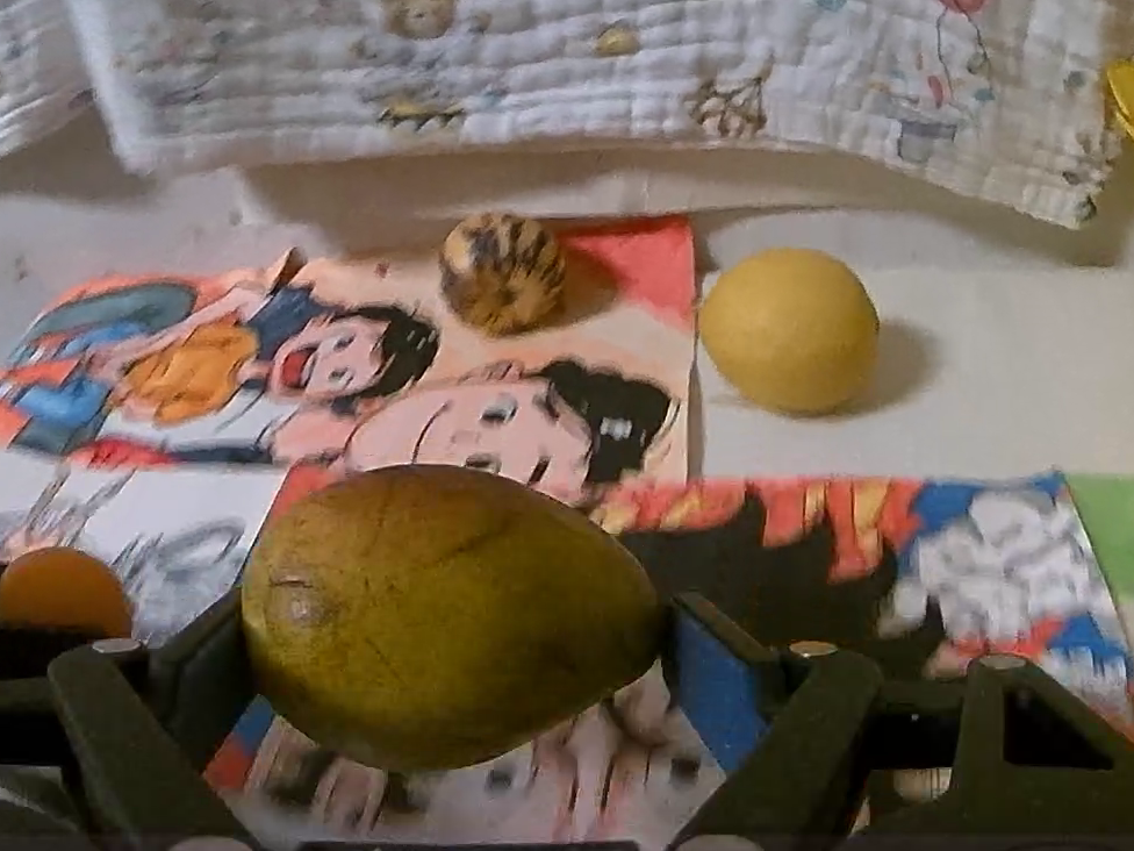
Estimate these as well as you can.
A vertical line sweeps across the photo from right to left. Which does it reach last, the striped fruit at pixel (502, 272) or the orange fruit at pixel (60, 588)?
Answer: The orange fruit
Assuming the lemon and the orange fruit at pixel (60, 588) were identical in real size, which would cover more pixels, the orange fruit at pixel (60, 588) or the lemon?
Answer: The orange fruit
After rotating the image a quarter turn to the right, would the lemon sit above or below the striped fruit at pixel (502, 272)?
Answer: Below
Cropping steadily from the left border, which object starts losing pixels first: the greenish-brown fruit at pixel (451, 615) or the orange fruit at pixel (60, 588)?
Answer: The orange fruit
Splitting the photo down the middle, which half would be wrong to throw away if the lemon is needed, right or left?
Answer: Right
